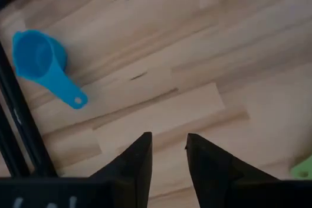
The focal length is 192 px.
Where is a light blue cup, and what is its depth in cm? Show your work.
Pixel: (38, 56)
Edge pixels: (40, 85), (63, 46)
Size in pixels = sqrt((63 - 40)^2 + (85 - 46)^2) = 45 px
Actual size: about 6.9 cm
Depth = focal length * actual size / size in pixels = 192 * 6.9 / 45 = 29.4 cm
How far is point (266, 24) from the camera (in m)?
0.241
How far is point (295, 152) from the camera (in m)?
0.252
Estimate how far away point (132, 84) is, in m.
0.289
